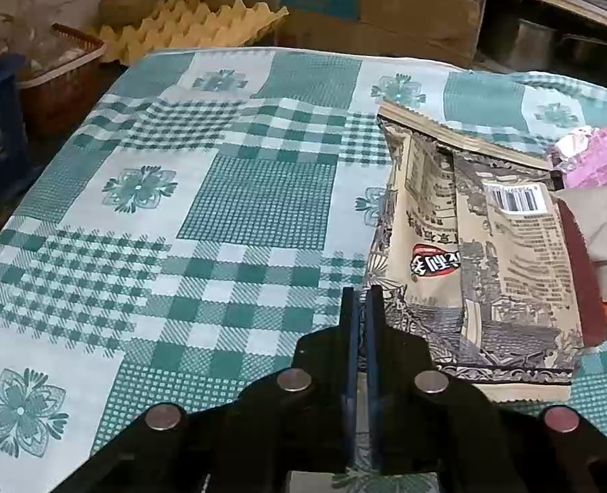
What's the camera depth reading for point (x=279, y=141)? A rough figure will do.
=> It's about 284 mm away.
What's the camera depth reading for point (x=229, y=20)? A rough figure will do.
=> It's about 600 mm away.
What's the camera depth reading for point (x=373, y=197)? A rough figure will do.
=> It's about 247 mm away.
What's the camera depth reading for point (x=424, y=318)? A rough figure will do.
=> It's about 130 mm away.
